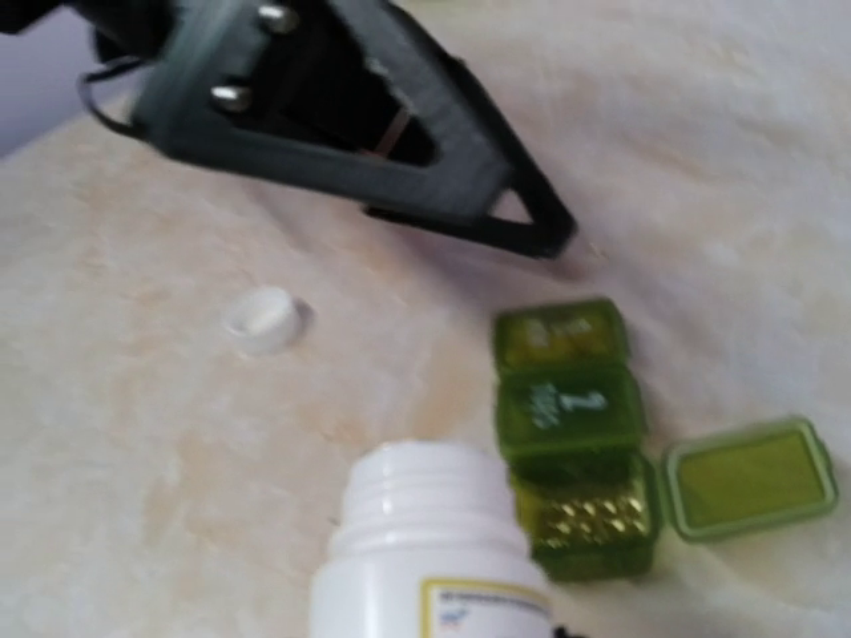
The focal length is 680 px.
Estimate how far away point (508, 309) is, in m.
0.26
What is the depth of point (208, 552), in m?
0.21
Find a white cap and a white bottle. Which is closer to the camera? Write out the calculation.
White cap: pixel (263, 319), depth ~ 27.9 cm
White bottle: pixel (430, 561), depth ~ 7.8 cm
Comparison: 7.8 < 27.9
Answer: white bottle
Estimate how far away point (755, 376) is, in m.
0.20
